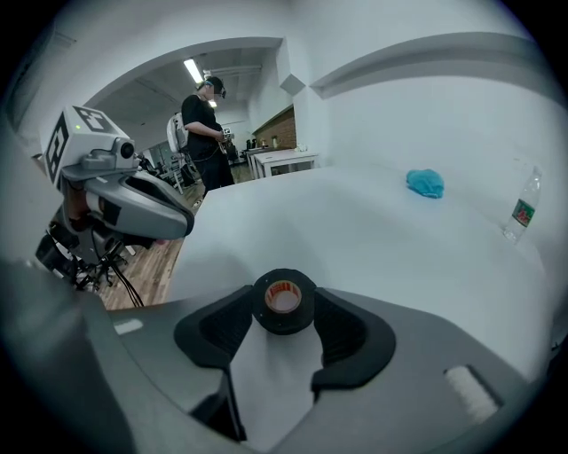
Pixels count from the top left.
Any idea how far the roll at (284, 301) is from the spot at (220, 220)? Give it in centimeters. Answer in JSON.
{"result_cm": 26}
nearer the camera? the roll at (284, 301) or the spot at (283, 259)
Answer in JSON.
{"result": "roll at (284, 301)"}
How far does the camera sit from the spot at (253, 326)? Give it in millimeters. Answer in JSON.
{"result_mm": 123}
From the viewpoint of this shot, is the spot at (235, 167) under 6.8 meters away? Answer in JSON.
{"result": true}
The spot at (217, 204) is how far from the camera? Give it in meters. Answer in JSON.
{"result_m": 0.40}
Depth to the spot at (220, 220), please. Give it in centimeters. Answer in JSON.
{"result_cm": 32}
